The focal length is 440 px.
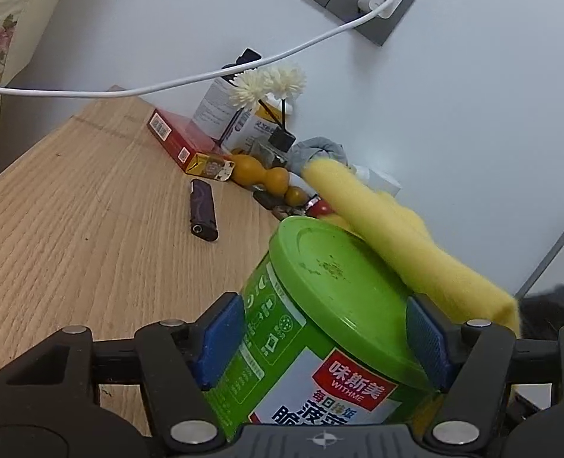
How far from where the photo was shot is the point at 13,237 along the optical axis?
0.187 meters

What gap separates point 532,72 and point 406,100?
0.200 metres

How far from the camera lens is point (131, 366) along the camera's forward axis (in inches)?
3.67

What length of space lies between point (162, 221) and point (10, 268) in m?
0.128

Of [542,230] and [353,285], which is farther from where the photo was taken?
[542,230]

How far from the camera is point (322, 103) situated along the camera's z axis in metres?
0.523

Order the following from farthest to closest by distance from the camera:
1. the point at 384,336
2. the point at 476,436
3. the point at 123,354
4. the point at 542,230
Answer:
the point at 542,230 > the point at 384,336 > the point at 123,354 > the point at 476,436

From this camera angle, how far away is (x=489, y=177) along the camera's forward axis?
59.5cm

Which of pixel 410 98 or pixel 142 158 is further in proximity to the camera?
pixel 410 98

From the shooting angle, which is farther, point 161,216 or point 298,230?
point 161,216

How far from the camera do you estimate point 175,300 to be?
0.750ft

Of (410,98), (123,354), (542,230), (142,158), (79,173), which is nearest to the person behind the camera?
(123,354)

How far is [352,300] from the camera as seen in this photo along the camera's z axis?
131 millimetres

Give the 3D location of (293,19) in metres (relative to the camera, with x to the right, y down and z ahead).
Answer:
(0.010, -0.239, 0.472)

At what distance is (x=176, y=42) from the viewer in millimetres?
469

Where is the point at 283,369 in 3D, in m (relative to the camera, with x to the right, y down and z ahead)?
(0.000, 0.042, 0.128)

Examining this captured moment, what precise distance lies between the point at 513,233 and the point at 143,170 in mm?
574

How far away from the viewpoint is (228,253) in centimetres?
30.6

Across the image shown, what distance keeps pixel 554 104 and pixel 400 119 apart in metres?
0.254

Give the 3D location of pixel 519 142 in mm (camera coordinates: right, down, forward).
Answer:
(344, -122, 573)

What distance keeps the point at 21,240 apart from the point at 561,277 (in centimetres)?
74.2

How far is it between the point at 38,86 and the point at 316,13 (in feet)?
1.139

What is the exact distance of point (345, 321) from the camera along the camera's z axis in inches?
4.70
